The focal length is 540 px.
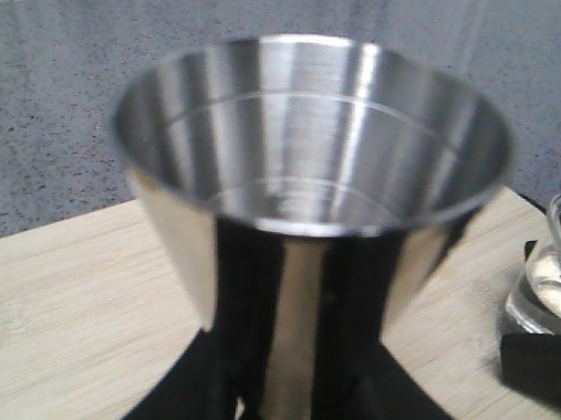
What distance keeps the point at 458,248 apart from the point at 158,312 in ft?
0.459

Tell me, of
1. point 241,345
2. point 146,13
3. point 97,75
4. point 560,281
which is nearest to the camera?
point 241,345

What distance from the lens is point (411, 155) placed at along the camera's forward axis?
91mm

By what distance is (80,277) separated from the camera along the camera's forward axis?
0.747 ft

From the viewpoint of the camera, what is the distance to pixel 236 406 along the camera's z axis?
0.252 ft

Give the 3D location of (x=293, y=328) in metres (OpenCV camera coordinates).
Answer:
(0.002, 0.014, 0.065)

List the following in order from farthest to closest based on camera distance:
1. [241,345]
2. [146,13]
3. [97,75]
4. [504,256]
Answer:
[146,13]
[97,75]
[504,256]
[241,345]

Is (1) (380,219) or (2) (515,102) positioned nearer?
(1) (380,219)

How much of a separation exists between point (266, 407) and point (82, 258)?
18.0cm

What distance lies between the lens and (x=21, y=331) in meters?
0.206

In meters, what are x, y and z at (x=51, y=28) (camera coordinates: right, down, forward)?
(-0.187, -0.149, 0.446)

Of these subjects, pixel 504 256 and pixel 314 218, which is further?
pixel 504 256

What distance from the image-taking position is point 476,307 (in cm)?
23.1

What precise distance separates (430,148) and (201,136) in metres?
0.038

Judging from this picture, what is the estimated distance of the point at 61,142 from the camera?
0.328m

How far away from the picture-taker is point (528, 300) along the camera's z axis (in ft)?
0.667

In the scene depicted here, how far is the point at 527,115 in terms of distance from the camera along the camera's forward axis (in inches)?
15.65

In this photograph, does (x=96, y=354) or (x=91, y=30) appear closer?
(x=96, y=354)

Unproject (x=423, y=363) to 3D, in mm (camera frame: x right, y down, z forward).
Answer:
(54, 57, 209)

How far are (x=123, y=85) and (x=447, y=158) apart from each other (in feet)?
1.114

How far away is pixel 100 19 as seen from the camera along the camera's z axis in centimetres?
46.9

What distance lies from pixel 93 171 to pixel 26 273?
9.4 centimetres

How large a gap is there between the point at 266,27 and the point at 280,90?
1.374ft
